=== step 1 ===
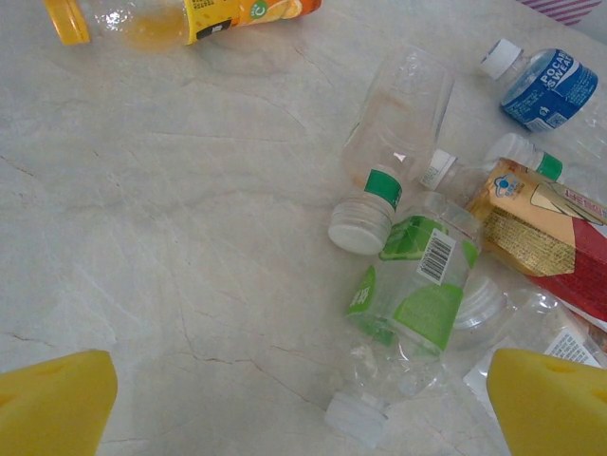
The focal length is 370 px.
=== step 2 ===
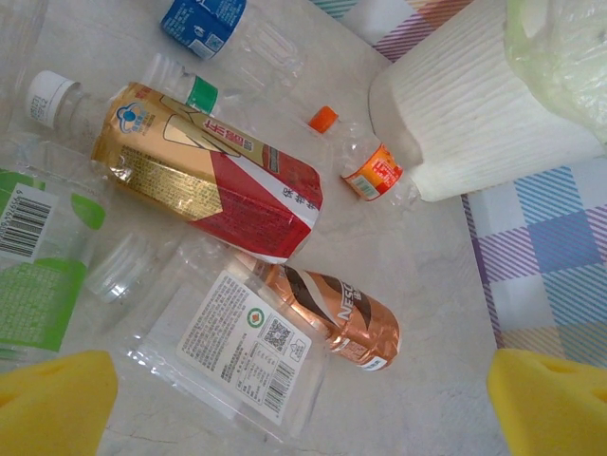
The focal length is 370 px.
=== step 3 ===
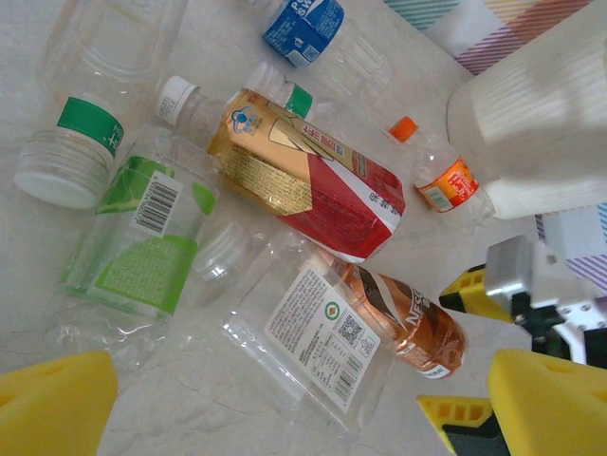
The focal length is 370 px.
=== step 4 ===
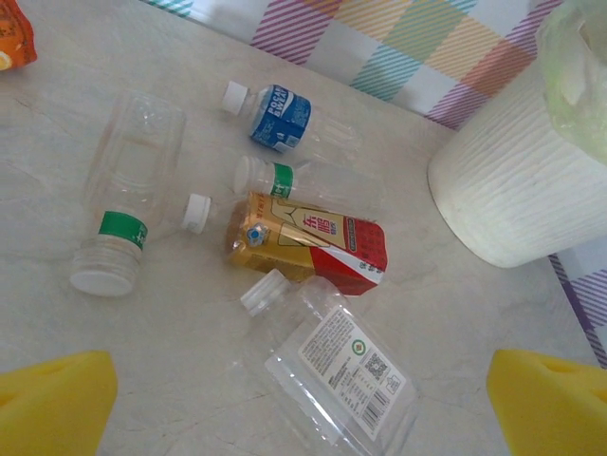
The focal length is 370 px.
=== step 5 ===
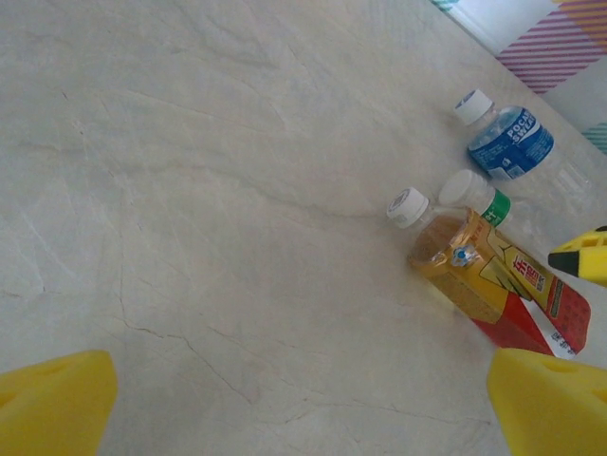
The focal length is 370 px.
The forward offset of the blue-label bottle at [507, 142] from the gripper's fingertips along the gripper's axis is 11.0 inches.
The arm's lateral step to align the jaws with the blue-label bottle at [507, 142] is 7.8 inches right.
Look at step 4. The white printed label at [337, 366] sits 7.9 inches from the gripper's fingertips.
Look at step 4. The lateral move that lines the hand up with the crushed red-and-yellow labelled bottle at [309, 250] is 0.4 inches right.
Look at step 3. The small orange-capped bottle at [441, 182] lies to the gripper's right.
